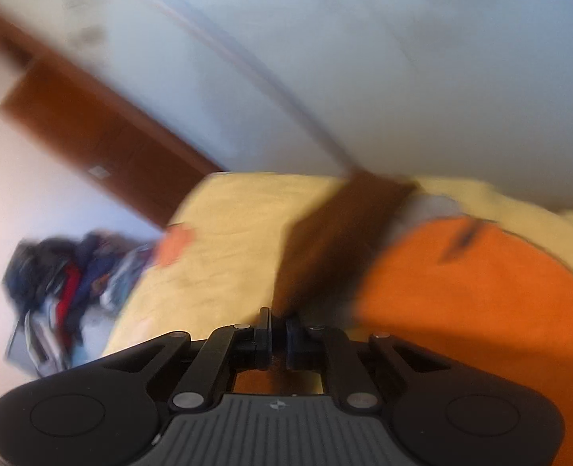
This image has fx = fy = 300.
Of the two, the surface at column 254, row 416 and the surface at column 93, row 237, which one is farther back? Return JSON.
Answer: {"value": "surface at column 93, row 237"}
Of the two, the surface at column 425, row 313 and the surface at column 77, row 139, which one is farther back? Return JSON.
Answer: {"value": "surface at column 77, row 139"}
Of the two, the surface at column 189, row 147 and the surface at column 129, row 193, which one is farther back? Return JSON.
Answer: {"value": "surface at column 129, row 193"}
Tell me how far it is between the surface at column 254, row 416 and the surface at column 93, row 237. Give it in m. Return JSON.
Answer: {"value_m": 2.22}
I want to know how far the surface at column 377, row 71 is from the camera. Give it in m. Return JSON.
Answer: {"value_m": 0.38}
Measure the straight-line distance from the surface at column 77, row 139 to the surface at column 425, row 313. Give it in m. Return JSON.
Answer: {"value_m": 2.46}
